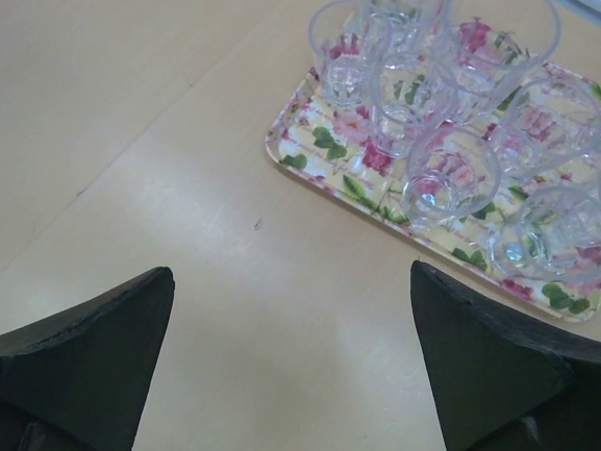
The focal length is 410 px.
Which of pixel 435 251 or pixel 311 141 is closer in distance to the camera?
pixel 435 251

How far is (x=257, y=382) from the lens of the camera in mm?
310

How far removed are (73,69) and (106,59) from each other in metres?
0.03

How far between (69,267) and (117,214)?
0.186ft

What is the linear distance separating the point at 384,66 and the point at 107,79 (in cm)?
26.2

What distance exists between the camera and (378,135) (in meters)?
0.36

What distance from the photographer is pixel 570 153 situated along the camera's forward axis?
0.35 m

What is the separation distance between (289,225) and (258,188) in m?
0.04

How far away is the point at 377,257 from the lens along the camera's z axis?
335 millimetres

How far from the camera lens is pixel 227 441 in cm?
29.9

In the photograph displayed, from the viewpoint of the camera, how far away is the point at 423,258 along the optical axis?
334 mm

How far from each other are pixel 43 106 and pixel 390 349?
37.6 centimetres

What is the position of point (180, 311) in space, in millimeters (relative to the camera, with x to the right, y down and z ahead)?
(-94, 68, 326)

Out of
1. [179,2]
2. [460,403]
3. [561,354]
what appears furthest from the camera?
[179,2]

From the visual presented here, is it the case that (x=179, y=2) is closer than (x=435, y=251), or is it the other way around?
(x=435, y=251)

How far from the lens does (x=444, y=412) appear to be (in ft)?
0.38

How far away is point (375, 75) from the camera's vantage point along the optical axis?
1.240ft

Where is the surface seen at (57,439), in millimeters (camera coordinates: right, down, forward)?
(-48, 42, 81)

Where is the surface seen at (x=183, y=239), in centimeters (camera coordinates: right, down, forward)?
(-9.7, 1.1, 34.2)

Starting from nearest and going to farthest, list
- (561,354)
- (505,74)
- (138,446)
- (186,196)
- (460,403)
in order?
(561,354) → (460,403) → (138,446) → (186,196) → (505,74)

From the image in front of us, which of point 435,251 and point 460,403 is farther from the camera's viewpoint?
point 435,251

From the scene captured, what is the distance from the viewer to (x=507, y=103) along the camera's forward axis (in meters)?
0.37

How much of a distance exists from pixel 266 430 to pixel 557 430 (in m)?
0.27
